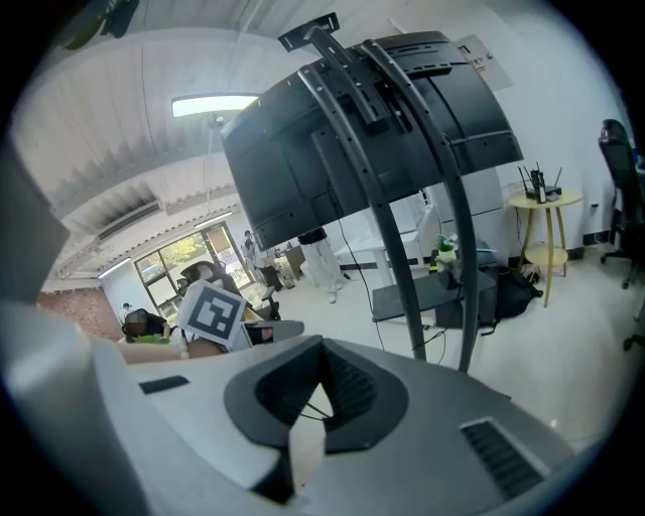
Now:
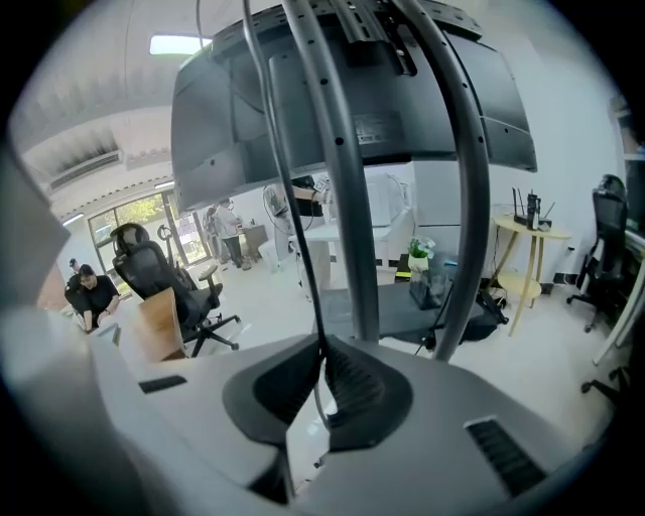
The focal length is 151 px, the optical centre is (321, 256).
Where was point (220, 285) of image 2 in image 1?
[277, 302]
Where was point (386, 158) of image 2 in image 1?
[403, 196]
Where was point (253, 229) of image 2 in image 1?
[291, 250]
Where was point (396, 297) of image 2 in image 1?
[432, 285]
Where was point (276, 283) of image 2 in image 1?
[322, 296]
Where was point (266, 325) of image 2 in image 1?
[321, 332]
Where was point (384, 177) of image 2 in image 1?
hidden
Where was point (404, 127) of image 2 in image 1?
[411, 175]
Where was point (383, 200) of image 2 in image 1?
[406, 210]
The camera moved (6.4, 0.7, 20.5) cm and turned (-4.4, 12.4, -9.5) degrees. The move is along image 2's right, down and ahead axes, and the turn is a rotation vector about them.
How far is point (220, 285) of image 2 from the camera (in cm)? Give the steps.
Same point in image 1: (277, 302)
Lens distortion: too large to triangulate
Depth: about 120.9 cm
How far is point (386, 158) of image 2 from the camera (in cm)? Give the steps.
Same point in image 1: (403, 196)
Lens distortion: too large to triangulate
Depth: about 25.5 cm
